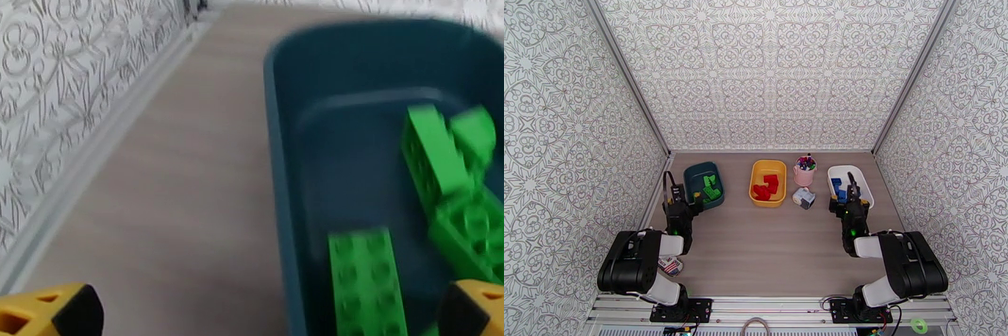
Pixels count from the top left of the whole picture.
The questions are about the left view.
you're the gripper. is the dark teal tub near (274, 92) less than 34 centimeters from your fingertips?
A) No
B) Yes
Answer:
B) Yes
